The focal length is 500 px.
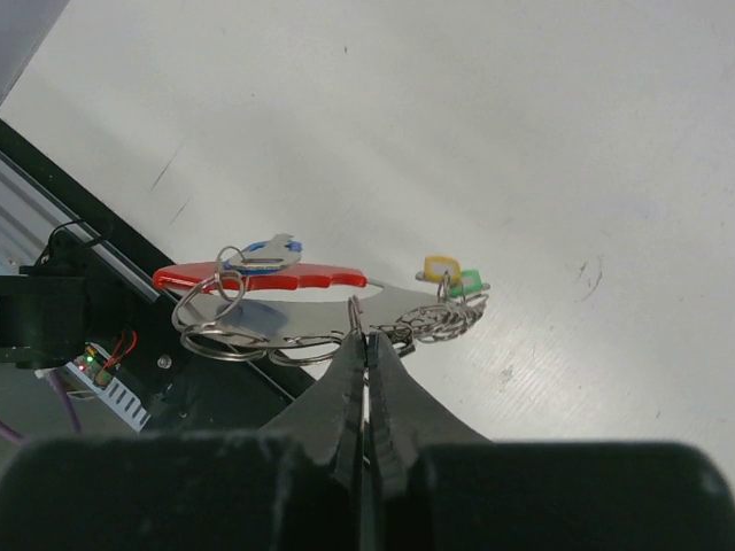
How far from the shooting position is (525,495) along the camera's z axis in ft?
0.10

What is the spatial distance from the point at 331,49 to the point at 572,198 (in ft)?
0.88

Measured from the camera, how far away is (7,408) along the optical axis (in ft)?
1.75

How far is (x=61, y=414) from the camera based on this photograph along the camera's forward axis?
0.52 metres

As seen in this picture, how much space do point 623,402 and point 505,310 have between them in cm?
12.9

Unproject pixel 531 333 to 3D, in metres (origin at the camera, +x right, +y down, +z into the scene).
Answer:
(0.148, 0.053, 0.446)

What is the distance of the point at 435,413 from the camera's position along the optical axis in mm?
84

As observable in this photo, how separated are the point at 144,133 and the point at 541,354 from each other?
1.481 ft

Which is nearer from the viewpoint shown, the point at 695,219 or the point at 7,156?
the point at 695,219

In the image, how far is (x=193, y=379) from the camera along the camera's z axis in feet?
1.63

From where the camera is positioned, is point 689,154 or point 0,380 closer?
point 689,154

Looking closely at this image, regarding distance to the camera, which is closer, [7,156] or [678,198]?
[678,198]

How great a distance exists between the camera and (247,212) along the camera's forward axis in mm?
494

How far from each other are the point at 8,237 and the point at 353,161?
0.39 m

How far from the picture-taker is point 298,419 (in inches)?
3.22

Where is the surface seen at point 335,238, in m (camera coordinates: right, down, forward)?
(-0.030, -0.036, 0.478)

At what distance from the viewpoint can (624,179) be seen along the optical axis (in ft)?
1.43
